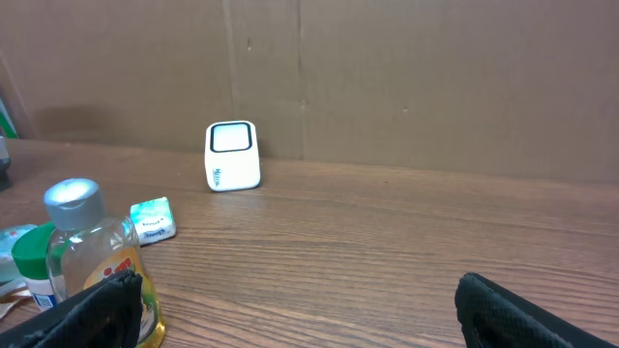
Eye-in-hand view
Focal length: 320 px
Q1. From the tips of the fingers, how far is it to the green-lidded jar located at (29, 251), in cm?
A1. 30

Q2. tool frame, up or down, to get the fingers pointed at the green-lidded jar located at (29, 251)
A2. down

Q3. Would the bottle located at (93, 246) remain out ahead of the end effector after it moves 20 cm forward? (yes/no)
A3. No.

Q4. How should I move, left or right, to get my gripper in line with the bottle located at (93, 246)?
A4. left

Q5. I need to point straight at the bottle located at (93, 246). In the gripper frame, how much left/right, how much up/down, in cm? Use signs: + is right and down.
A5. -15, 7

